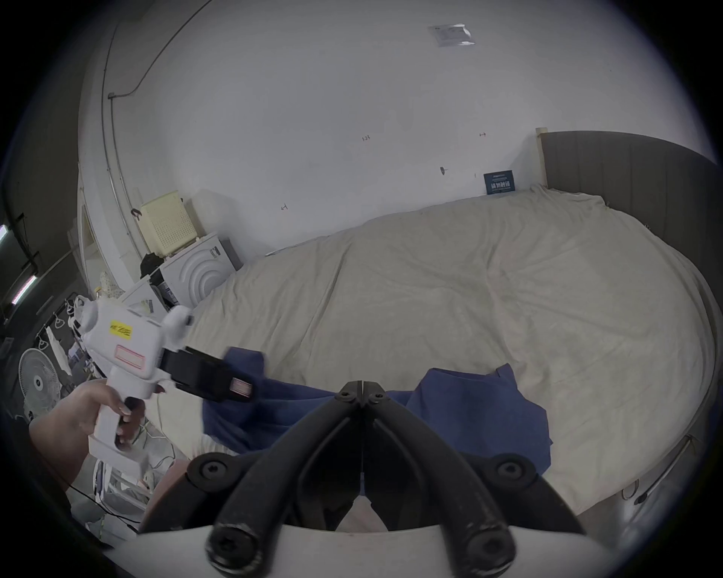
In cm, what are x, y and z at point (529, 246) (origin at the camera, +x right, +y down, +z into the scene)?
(41.6, -10.6, 41.8)

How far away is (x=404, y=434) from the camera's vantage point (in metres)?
0.062

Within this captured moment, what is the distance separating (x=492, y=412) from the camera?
15.7 centimetres

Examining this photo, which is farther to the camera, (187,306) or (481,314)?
(187,306)

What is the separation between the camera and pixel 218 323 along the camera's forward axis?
0.677 meters

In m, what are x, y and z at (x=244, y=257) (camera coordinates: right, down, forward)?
(-0.956, -0.259, 1.585)

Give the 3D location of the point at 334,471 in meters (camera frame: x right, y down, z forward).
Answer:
(-0.010, 0.070, 0.062)

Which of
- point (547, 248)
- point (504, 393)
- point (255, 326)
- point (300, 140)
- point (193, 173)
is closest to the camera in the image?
point (504, 393)

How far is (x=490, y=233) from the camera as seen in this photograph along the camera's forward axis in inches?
21.32

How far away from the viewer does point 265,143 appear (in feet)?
3.457

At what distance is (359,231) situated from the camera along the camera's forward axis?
1008 mm

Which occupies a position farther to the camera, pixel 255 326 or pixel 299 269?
pixel 299 269

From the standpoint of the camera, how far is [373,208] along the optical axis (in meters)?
1.176

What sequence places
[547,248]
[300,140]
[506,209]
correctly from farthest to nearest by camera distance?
[300,140] > [506,209] > [547,248]

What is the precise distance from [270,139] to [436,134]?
0.971 meters

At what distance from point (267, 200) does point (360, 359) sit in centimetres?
133.1

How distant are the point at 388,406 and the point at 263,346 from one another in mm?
458

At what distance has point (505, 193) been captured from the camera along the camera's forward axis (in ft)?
2.911

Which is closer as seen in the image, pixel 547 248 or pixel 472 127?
pixel 547 248

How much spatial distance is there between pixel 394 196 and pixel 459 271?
2.687ft

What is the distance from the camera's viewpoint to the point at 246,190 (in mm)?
1258

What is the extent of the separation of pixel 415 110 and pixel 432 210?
55.8 cm

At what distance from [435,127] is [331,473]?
1.264 meters
